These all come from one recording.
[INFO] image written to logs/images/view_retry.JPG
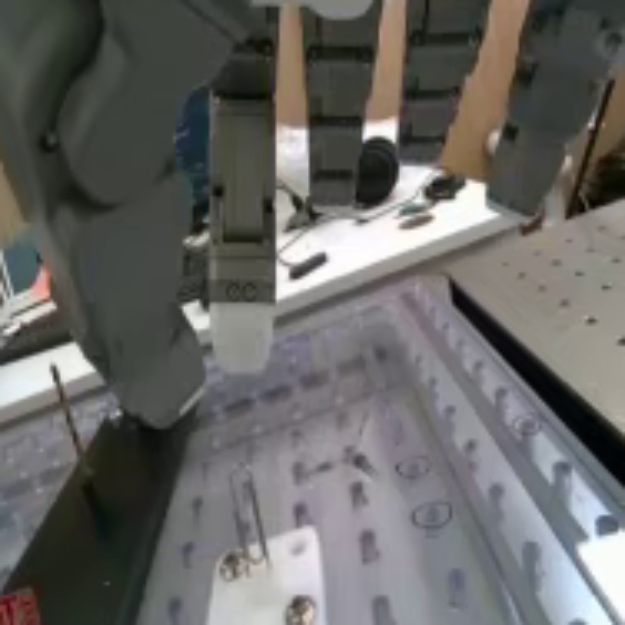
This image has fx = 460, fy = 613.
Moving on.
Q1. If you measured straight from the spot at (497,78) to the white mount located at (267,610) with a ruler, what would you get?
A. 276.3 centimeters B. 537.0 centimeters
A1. A.

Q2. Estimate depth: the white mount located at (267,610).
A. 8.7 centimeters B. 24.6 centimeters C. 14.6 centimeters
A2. C.

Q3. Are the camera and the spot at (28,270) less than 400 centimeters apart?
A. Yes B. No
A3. A.

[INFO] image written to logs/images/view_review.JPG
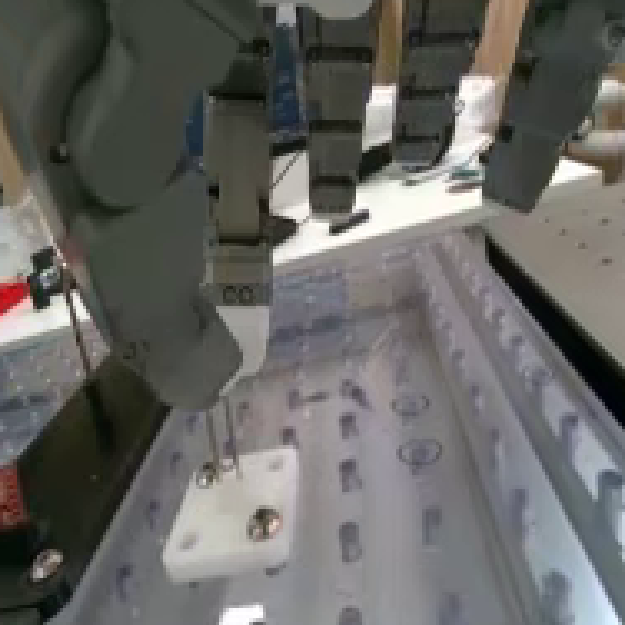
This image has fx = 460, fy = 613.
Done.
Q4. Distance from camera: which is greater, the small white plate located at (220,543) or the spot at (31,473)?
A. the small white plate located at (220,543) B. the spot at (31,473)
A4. B.

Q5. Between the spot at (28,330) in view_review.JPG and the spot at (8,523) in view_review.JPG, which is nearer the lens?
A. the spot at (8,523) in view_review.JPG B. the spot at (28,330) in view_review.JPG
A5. A.

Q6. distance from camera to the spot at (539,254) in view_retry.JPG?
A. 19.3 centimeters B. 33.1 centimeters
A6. B.

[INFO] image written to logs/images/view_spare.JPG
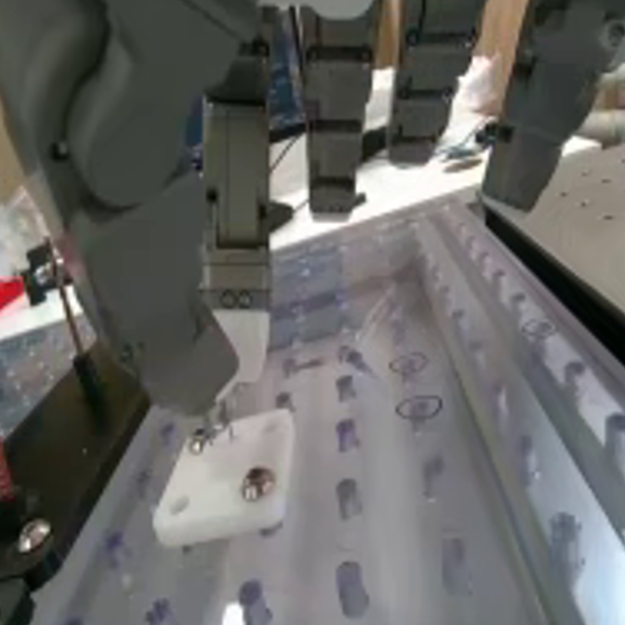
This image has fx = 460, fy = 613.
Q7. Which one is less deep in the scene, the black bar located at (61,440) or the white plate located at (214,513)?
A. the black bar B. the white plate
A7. B.

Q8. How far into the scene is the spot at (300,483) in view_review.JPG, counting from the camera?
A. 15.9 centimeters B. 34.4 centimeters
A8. A.

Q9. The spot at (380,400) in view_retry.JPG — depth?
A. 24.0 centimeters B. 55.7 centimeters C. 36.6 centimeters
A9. A.

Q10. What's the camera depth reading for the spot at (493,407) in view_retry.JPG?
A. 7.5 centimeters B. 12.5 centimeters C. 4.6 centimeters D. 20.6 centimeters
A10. D.

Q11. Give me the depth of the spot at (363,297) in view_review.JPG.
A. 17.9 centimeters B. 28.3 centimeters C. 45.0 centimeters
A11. B.

